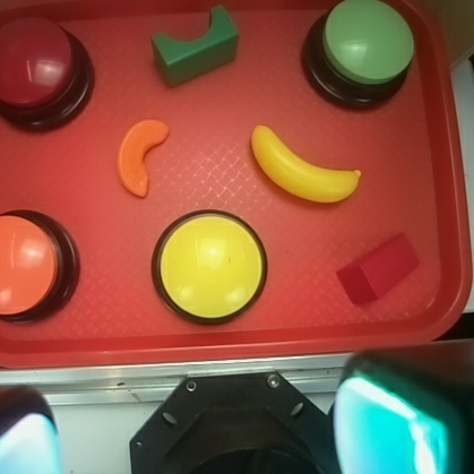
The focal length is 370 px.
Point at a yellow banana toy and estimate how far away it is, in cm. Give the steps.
Pixel: (301, 169)
Edges: (251, 147), (350, 194)
Size in pixels = sqrt((350 - 251)**2 + (194 - 147)**2) = 110 px
Physical size ~ 8.7 cm
Distance = focal length * physical size / size in pixels = 370 * 8.7 / 110 = 29.3 cm
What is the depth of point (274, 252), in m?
0.304
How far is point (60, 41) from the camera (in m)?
0.281
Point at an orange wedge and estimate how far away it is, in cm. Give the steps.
Pixel: (140, 155)
Edges: (126, 189), (152, 119)
Size in pixels = sqrt((152 - 126)**2 + (189 - 119)**2) = 75 px
Physical size ~ 6.2 cm
Distance = focal length * physical size / size in pixels = 370 * 6.2 / 75 = 30.6 cm
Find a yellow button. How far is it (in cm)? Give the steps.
Pixel: (208, 267)
Edges: (169, 227), (249, 306)
Size in pixels = sqrt((249 - 169)**2 + (306 - 227)**2) = 112 px
Physical size ~ 8.4 cm
Distance = focal length * physical size / size in pixels = 370 * 8.4 / 112 = 27.8 cm
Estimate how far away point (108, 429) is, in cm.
30.2
